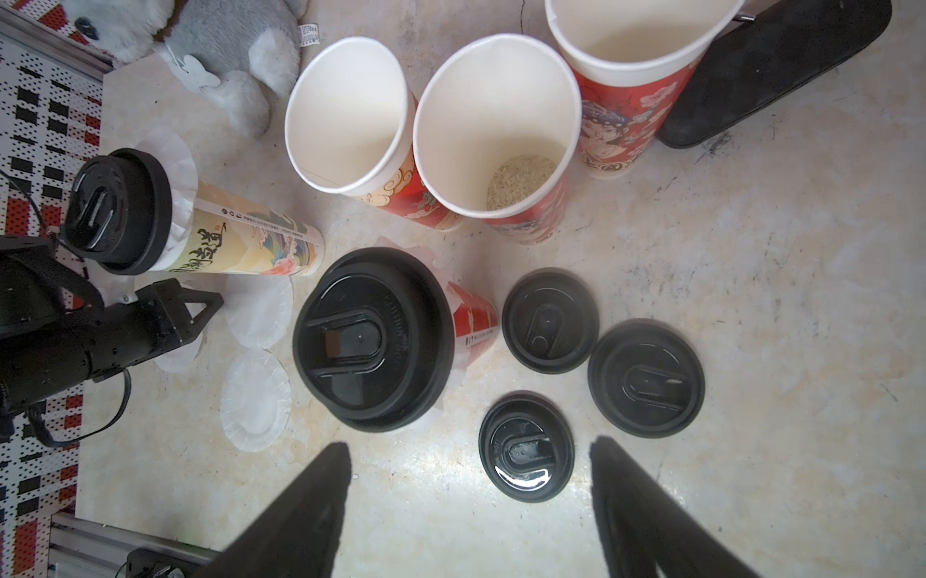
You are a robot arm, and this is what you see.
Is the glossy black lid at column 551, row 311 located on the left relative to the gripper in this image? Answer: no
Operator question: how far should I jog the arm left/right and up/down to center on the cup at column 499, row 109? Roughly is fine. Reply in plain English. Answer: Move the gripper 19 mm to the right and 89 mm up.
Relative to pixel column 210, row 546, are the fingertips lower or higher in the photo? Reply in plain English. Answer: In the photo, the fingertips appear higher than pixel column 210, row 546.
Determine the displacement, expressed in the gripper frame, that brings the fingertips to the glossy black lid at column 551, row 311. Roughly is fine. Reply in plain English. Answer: In the end effector's own frame, reaching the glossy black lid at column 551, row 311 takes a move of 76 mm to the right, 66 mm down and 193 mm forward.
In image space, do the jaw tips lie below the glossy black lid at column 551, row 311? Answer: Yes.
